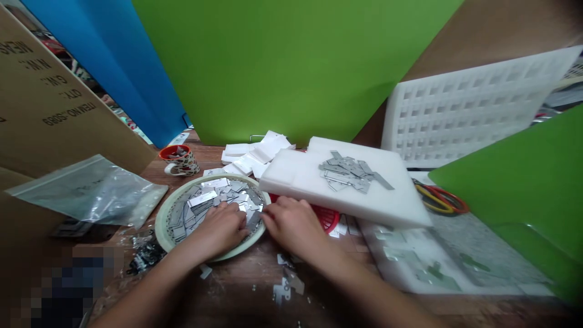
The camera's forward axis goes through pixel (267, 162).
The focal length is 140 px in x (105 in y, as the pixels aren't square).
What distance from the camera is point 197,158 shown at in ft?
1.80

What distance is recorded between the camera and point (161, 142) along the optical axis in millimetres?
562

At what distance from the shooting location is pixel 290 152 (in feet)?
1.30

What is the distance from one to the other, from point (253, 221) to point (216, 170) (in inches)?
10.58

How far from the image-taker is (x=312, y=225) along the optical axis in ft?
0.72

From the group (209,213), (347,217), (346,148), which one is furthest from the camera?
(346,148)

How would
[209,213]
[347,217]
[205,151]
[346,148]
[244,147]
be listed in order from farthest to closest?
[205,151] → [244,147] → [346,148] → [347,217] → [209,213]

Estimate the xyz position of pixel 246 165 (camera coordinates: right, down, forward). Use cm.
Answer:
(-6.9, 1.3, 46.7)

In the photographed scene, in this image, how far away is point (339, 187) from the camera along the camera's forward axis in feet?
1.00

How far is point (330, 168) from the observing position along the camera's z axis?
0.35 m

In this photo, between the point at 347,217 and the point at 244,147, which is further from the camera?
the point at 244,147

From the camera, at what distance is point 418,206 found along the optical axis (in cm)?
29.4

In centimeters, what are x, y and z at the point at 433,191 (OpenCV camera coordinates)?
(43.0, 9.9, 37.0)

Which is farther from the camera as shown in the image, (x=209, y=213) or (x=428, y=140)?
(x=428, y=140)

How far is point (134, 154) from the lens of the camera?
45.3cm

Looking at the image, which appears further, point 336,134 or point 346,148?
point 336,134

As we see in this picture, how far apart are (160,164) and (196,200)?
330 millimetres

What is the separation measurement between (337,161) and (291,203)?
0.681ft

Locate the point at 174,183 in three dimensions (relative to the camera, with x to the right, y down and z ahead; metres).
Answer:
(-0.299, 0.089, 0.461)

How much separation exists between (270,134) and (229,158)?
185mm

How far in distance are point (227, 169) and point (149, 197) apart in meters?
0.23

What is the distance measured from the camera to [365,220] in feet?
1.24

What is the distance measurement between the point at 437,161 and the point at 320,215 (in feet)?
1.47
